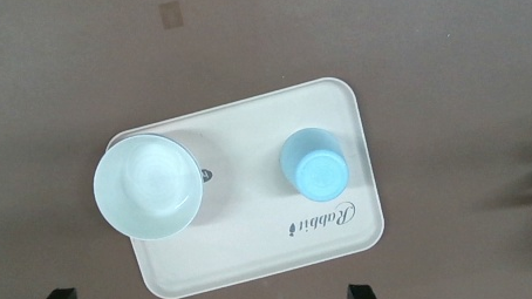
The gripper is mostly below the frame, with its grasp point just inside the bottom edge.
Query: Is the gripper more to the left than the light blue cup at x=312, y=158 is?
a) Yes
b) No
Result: a) Yes
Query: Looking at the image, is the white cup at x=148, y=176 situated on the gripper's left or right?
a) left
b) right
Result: a) left
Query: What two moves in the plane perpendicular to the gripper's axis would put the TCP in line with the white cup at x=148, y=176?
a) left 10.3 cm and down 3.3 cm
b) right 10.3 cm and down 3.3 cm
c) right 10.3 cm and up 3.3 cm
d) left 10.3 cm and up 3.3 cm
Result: a) left 10.3 cm and down 3.3 cm
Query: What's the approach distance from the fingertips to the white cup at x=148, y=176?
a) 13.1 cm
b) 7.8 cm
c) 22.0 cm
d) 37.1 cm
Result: d) 37.1 cm
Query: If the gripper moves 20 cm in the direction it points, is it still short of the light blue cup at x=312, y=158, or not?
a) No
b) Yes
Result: b) Yes
